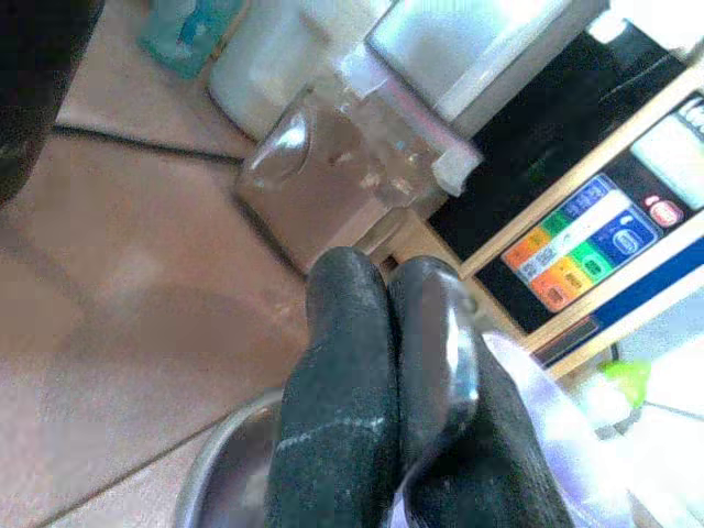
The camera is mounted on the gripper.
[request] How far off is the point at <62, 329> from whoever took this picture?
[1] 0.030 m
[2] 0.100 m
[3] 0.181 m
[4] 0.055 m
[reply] 3
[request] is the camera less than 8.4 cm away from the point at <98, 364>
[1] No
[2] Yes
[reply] 1
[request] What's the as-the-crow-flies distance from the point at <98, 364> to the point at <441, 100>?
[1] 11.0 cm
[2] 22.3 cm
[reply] 2
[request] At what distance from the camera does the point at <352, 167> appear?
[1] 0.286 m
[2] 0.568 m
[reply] 1
